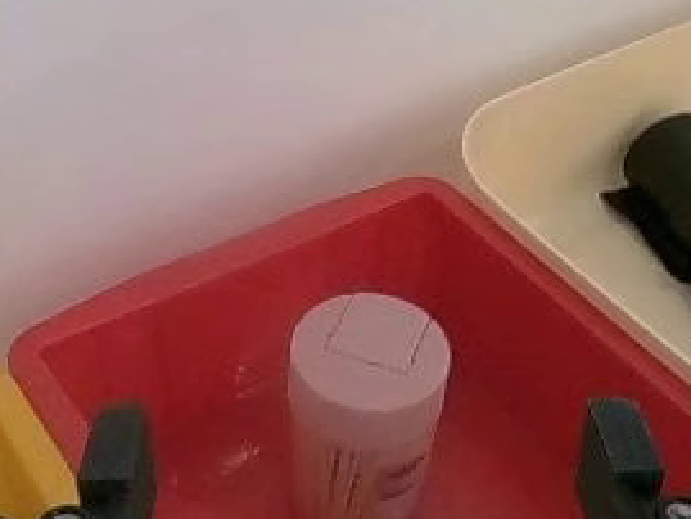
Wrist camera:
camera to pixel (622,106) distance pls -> approx. 49.6 cm
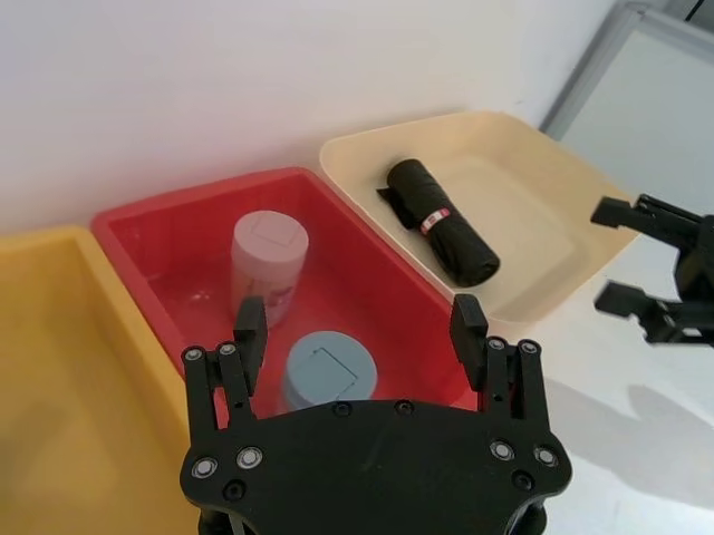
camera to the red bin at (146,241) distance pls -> approx. 31.6 cm
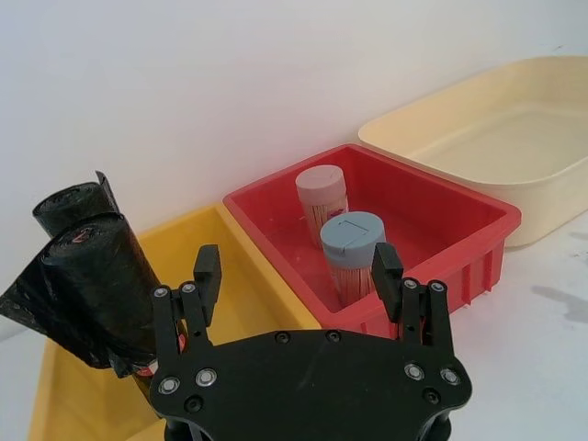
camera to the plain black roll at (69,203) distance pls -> approx. 24.6 cm
